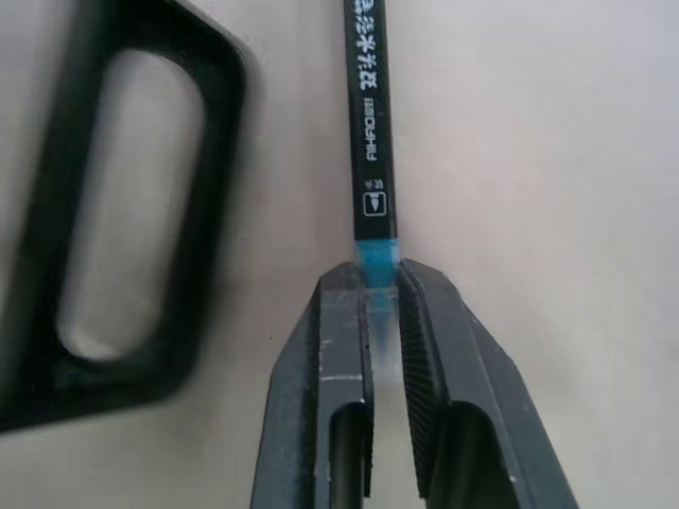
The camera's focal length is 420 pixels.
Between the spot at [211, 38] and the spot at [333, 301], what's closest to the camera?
spot at [333, 301]

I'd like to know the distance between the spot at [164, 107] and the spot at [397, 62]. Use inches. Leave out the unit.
2.3

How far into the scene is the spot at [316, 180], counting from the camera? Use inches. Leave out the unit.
4.2

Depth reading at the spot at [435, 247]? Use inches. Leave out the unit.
4.2

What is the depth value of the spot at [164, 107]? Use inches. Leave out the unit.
3.7

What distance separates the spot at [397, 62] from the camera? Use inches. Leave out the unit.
4.2

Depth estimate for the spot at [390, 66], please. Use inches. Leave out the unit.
4.2

